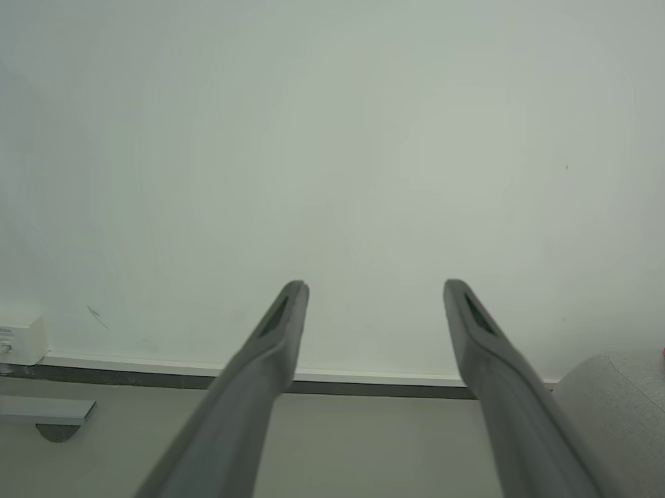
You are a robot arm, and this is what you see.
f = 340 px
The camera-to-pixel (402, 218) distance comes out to 62.9 cm.
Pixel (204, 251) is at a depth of 63.4 cm.
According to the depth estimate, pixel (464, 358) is 8.3 cm from the camera.
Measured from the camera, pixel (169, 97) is 53.2 cm away.
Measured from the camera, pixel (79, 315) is 67.2 cm away.
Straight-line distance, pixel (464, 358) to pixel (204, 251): 61.1 cm.
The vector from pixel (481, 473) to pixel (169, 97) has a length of 86.1 cm.
